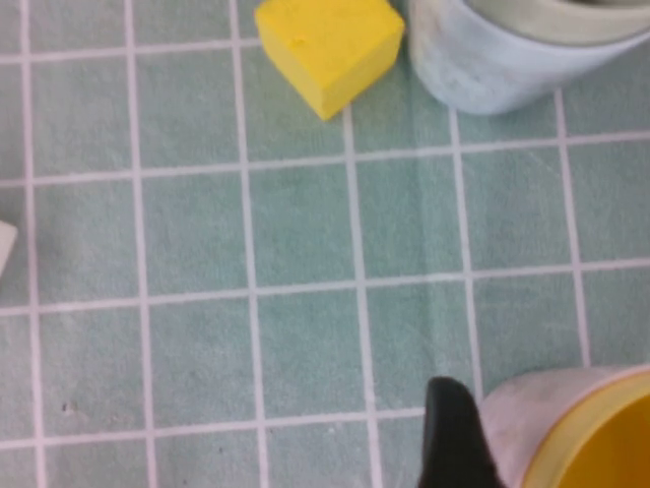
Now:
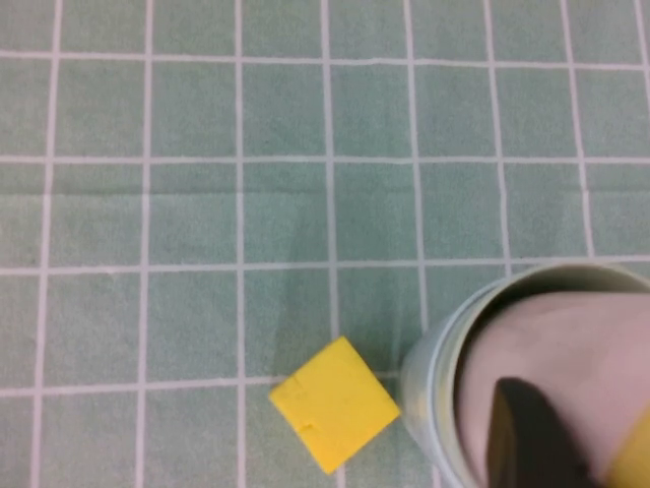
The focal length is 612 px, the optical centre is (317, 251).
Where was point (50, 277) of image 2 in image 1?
out of view
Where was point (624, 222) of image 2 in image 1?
out of view
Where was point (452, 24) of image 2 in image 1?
out of view
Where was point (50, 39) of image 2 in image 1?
out of view
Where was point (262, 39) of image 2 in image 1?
out of view
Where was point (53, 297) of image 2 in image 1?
out of view
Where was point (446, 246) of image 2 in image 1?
out of view
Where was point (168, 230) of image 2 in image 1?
out of view
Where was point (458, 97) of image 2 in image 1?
out of view
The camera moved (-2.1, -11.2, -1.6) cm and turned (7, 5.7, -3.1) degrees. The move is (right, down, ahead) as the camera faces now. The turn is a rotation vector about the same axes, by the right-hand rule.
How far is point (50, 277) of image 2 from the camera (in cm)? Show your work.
Same point in image 1: out of view, so can't triangulate
Estimated depth: about 26.8 cm
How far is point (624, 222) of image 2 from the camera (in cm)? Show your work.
Same point in image 1: out of view, so can't triangulate
Estimated depth: about 30.6 cm
